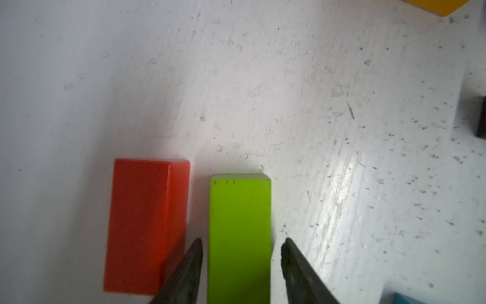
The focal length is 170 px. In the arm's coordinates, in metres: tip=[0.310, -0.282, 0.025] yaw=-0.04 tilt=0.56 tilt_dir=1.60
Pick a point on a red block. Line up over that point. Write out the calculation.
Red block: pixel (150, 183)
Spot straight below the gripper: (242, 245)
Error right in the image ≈ -0.042 m
Error up in the image ≈ 0.034 m
Image right, in the arm's axes = (cos(yaw), sin(yaw)) = (cos(-0.04), sin(-0.04)) = (0.999, -0.040)
Image up, in the arm's axes = (-sin(yaw), cos(yaw)) = (0.040, 0.999)
Move = error right × image right + error up × image up = -0.042 × (0.999, -0.040) + 0.034 × (0.040, 0.999) = (-0.041, 0.036) m
Goal = tip + move = (0.310, -0.282) + (-0.041, 0.036) = (0.269, -0.246) m
Length of the move = √((-0.041)² + 0.036²) = 0.055 m
Lined up already (within 0.02 m)? 0.055 ≥ 0.02, so no
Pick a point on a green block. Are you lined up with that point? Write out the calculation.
Green block: pixel (240, 234)
Spot straight below the gripper: (242, 245)
Error right in the image ≈ 0.001 m
Error up in the image ≈ 0.012 m
Image right, in the arm's axes = (cos(yaw), sin(yaw)) = (cos(-0.04), sin(-0.04)) = (0.999, -0.040)
Image up, in the arm's axes = (-sin(yaw), cos(yaw)) = (0.040, 0.999)
Move = error right × image right + error up × image up = 0.001 × (0.999, -0.040) + 0.012 × (0.040, 0.999) = (0.001, 0.012) m
Goal = tip + move = (0.310, -0.282) + (0.001, 0.012) = (0.311, -0.270) m
Length of the move = √(0.001² + 0.012²) = 0.012 m
Lined up (within 0.02 m)? 0.012 < 0.02, so yes
